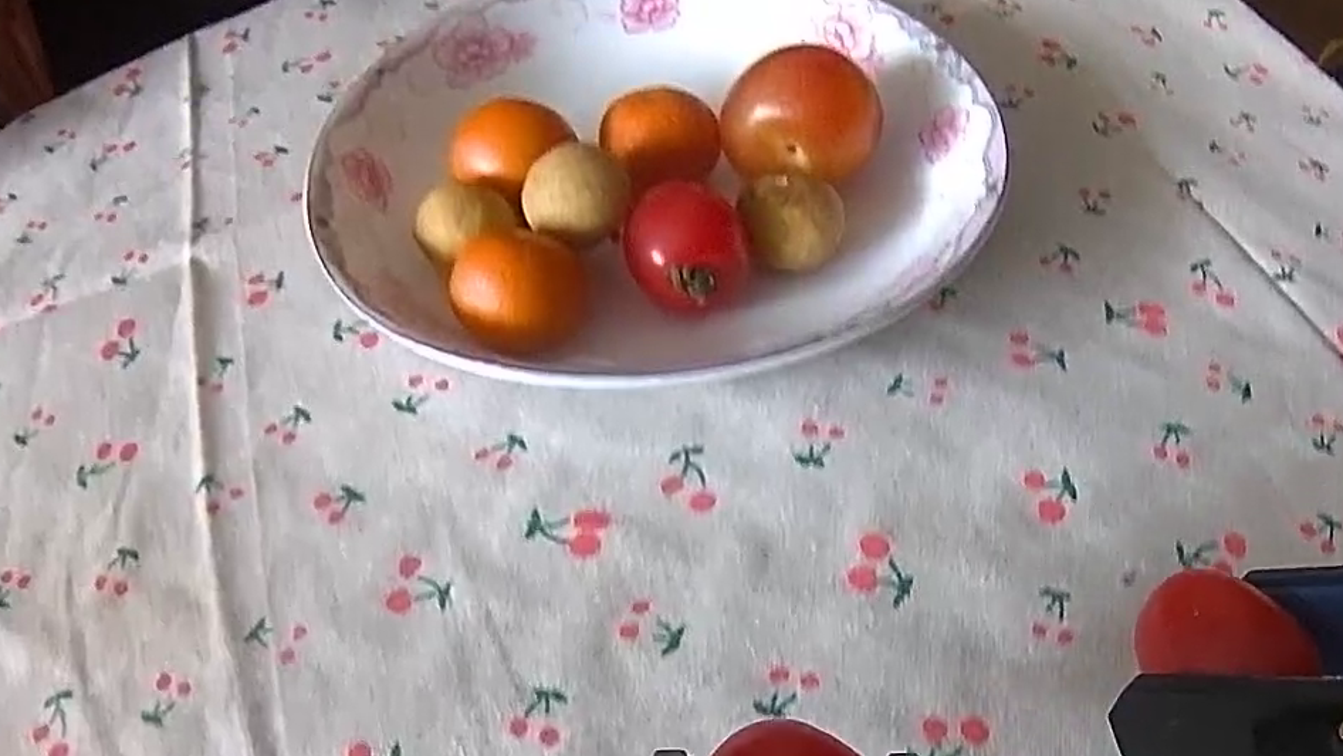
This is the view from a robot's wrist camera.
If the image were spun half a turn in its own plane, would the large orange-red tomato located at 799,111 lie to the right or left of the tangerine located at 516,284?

Left

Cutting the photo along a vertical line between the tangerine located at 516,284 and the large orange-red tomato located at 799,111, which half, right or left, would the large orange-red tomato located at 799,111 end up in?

Right

